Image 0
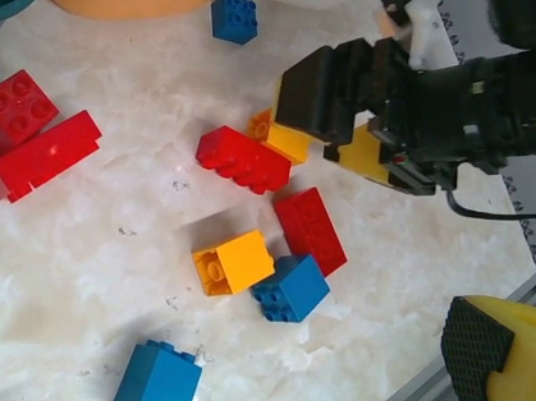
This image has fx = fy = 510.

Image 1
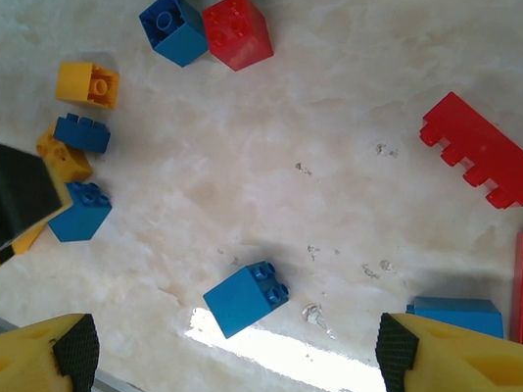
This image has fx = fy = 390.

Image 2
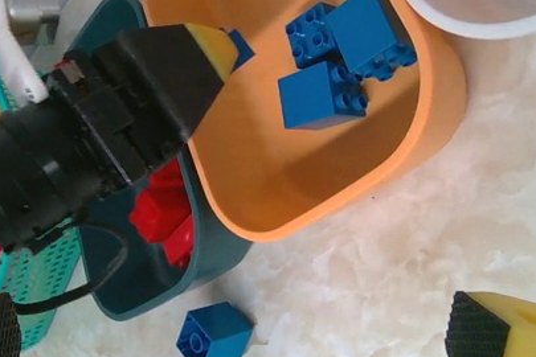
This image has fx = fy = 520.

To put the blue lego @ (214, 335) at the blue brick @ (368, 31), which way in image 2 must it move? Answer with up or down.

up

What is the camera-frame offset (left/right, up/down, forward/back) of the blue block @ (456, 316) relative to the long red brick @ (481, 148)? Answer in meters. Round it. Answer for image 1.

left by 0.01 meters / down by 0.08 meters / back by 0.00 meters

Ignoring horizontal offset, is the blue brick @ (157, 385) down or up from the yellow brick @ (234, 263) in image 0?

down

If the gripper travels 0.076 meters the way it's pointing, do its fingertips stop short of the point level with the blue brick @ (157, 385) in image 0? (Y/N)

Y

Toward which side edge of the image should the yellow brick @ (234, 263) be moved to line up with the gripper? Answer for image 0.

left

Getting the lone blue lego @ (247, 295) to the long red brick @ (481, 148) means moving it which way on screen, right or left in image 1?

right

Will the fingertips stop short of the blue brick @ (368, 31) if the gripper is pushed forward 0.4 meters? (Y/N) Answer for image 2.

N

